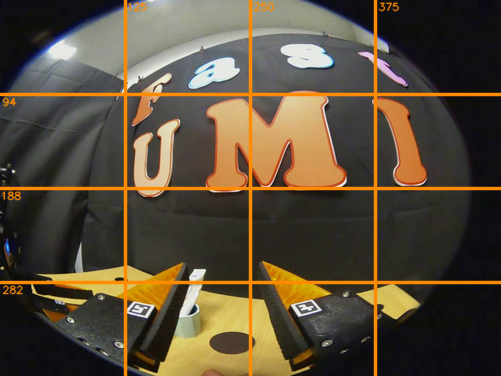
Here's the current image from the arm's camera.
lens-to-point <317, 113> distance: 35.7 cm
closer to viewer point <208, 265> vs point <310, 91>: Point <310, 91>
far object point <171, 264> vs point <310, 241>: Point <171, 264>
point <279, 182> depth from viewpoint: 38.4 cm
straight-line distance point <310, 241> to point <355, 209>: 13.6 cm
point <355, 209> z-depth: 33.0 cm
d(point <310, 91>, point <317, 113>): 8.7 cm
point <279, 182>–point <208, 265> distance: 33.9 cm
